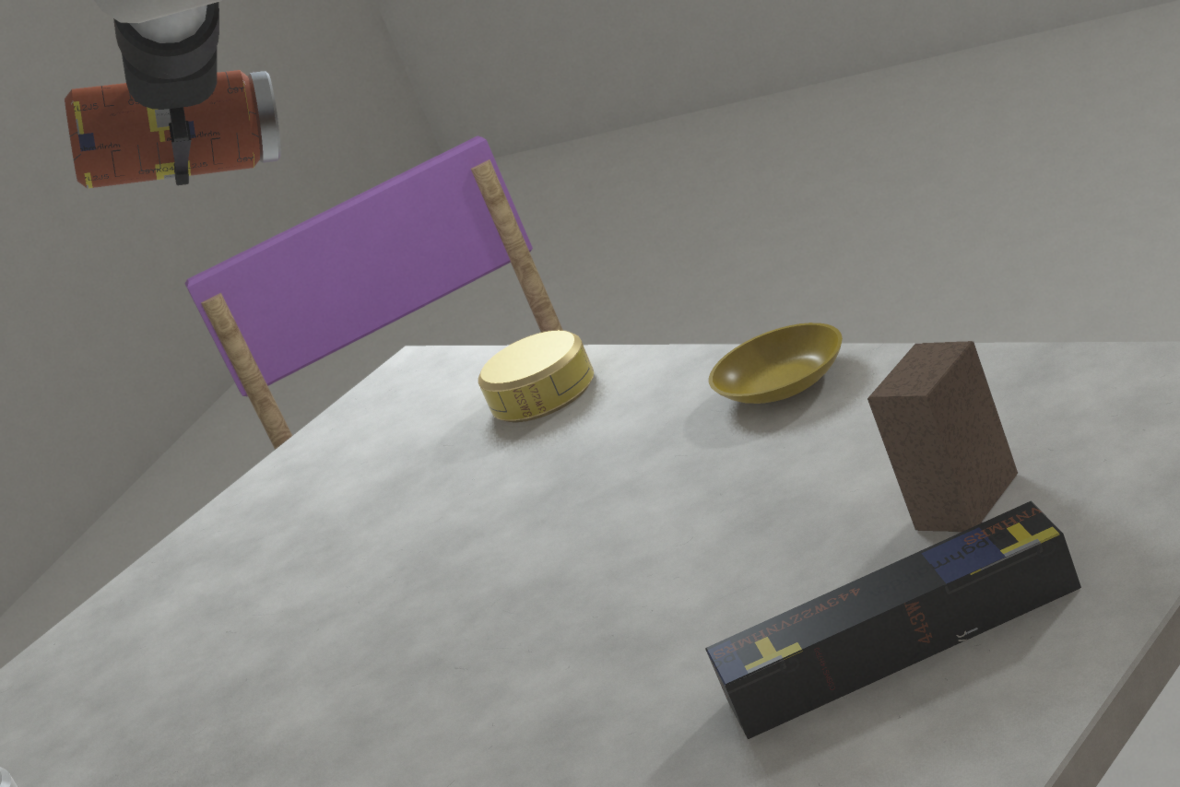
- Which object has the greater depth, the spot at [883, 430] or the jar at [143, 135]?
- The jar at [143, 135].
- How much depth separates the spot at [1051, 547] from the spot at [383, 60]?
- About 4.41 meters.
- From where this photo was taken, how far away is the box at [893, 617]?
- About 1.05 meters.
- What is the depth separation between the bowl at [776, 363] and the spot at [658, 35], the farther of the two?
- About 3.75 meters.
